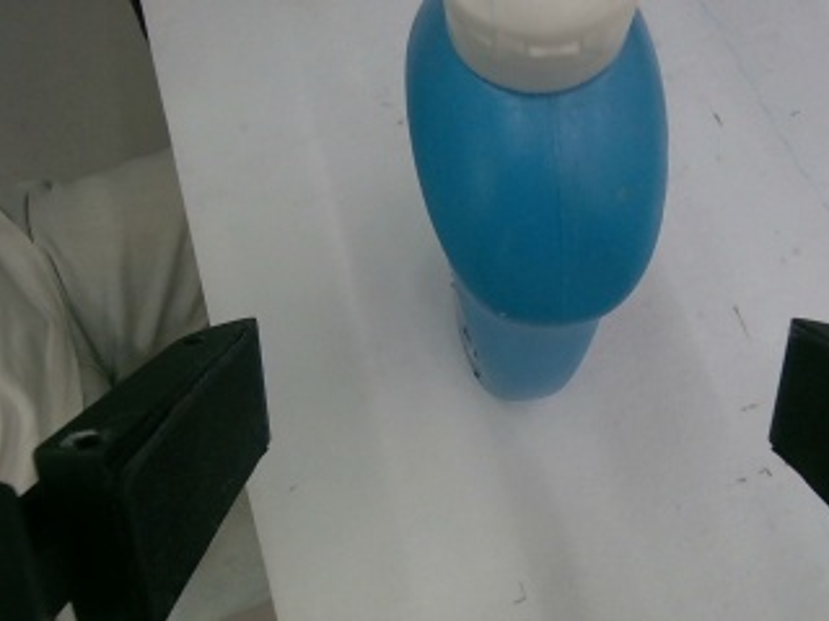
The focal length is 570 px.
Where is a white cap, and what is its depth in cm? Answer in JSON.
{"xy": [537, 45], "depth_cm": 8.7}
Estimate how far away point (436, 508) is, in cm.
24.6
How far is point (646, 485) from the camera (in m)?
0.243
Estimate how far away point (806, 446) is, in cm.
8.8
